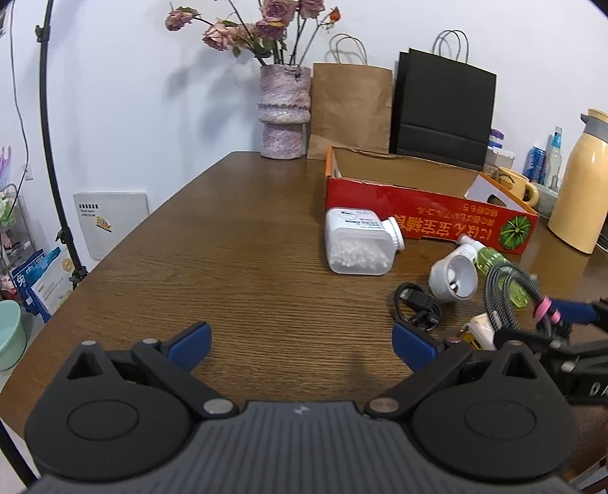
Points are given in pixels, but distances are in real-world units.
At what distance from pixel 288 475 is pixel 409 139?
711mm

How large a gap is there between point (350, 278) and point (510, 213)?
0.846ft

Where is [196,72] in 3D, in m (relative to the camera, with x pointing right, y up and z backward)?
(-0.312, 0.531, -0.667)

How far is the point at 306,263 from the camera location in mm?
300

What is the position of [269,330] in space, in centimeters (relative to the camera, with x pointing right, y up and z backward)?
(-2.6, -6.1, -21.9)

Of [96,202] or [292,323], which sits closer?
[292,323]

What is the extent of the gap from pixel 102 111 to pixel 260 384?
1.053m

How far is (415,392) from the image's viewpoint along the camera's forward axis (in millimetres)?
64

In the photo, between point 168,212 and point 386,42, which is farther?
point 386,42

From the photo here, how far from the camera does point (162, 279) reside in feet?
0.855

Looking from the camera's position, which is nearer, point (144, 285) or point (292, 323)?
point (292, 323)

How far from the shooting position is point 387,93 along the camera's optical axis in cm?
61.5

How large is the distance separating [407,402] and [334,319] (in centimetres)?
17.4

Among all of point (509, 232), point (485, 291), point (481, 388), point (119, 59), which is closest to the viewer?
point (481, 388)

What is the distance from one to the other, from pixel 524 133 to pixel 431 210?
714mm

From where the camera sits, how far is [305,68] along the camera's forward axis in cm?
57.0

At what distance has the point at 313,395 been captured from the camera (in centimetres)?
17.0

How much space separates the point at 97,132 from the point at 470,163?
3.969 feet

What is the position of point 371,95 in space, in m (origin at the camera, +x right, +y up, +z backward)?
(0.173, 0.397, -0.617)

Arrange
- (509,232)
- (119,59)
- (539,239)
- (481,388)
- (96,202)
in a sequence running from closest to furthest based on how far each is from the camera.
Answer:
(481,388) < (509,232) < (539,239) < (119,59) < (96,202)

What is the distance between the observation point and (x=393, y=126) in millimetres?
653

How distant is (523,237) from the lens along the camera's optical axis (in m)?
0.333

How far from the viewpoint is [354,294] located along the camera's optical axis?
0.857ft
